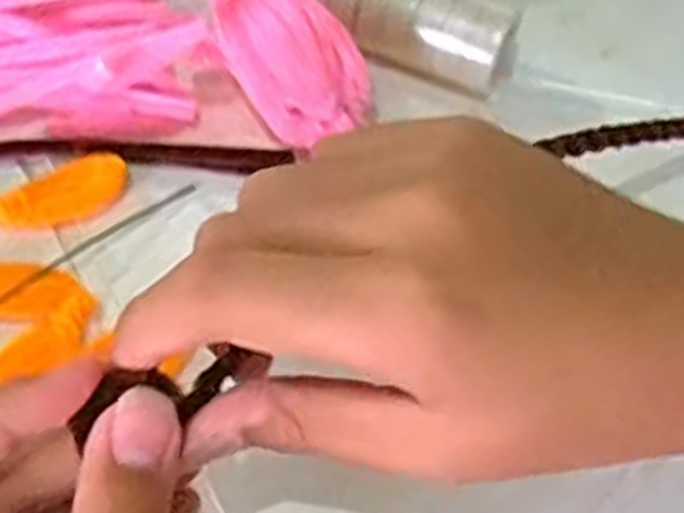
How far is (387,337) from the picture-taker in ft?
0.73

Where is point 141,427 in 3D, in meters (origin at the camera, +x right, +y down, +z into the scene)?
(-0.047, 0.040, 0.245)

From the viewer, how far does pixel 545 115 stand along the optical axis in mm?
433

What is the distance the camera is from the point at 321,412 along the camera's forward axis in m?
0.25

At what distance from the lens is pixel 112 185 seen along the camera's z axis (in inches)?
15.82

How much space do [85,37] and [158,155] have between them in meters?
0.06

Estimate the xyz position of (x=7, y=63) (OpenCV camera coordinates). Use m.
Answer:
(-0.135, -0.078, 0.420)

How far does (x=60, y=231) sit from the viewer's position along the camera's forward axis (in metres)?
0.40

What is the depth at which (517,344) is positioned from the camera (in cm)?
23.1

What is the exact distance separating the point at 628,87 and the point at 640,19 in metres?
0.04

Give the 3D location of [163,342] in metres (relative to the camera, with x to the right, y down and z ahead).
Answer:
(-0.041, 0.020, 0.237)

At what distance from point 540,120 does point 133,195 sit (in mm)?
167

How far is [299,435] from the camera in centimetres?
25.4

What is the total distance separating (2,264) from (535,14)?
25.2cm

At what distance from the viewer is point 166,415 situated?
0.813 feet

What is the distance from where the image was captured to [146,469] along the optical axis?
0.799 ft
